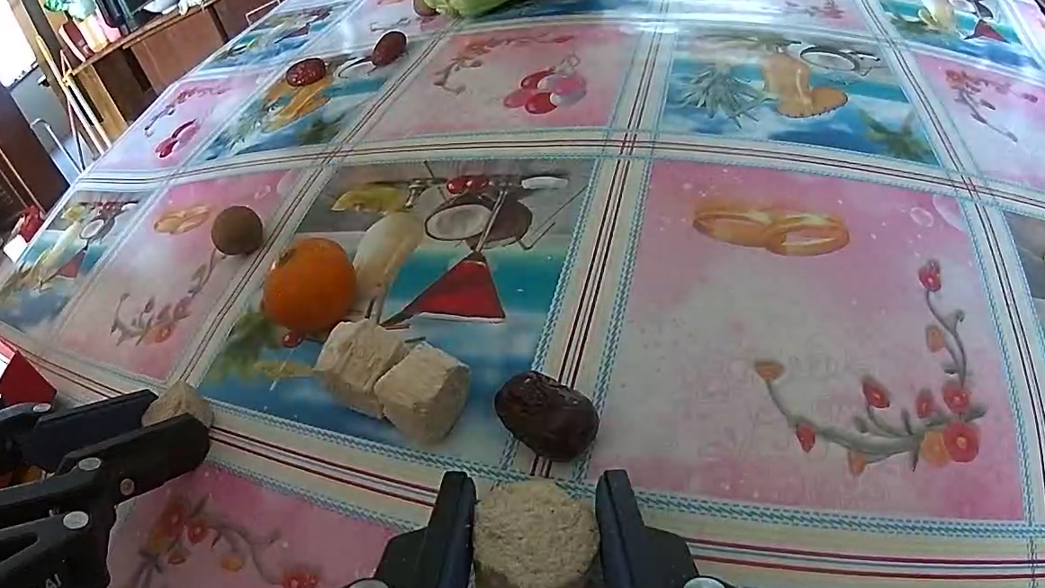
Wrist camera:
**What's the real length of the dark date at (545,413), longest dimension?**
~2.6cm

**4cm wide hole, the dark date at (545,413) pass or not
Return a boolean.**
True

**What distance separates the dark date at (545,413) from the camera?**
~13.0cm

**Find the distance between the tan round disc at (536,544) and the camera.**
~10.7cm

